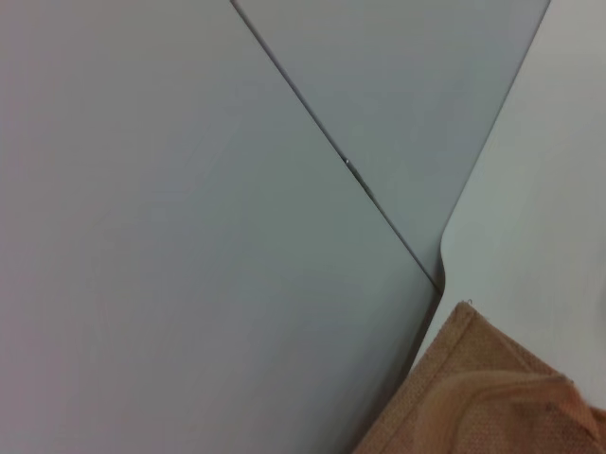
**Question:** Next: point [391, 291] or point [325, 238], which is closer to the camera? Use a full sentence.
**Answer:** Point [391, 291] and point [325, 238] differ in depth, and the closer of them is point [325, 238].

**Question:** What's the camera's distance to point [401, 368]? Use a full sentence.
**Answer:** From the lens, point [401, 368] is about 19.5 in away.

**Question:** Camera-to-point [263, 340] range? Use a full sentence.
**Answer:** From the look of it, point [263, 340] is 14.8 in from the camera.

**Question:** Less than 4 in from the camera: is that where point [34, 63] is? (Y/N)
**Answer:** N

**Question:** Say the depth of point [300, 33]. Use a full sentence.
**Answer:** From the lens, point [300, 33] is about 13.6 in away.

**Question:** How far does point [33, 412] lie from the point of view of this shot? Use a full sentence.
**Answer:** From the look of it, point [33, 412] is 11.1 in from the camera.

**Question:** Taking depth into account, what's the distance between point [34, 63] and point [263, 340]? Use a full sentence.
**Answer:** From point [34, 63] to point [263, 340] it is 8.3 in.

